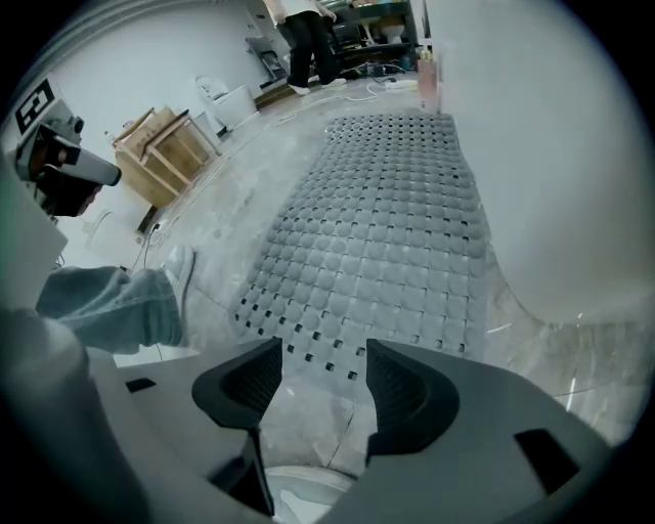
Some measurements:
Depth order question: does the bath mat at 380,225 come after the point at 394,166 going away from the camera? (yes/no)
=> No
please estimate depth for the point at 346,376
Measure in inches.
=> The depth of the point at 346,376 is 6.1 inches.
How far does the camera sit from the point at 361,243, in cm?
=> The range from the camera to the point at 361,243 is 22.1 centimetres.
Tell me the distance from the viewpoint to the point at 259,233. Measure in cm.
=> Measured from the camera, the point at 259,233 is 31.2 centimetres away.
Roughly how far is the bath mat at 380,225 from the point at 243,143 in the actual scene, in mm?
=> The vector from the bath mat at 380,225 to the point at 243,143 has a length of 1101 millimetres.
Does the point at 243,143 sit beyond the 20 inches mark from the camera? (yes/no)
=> Yes
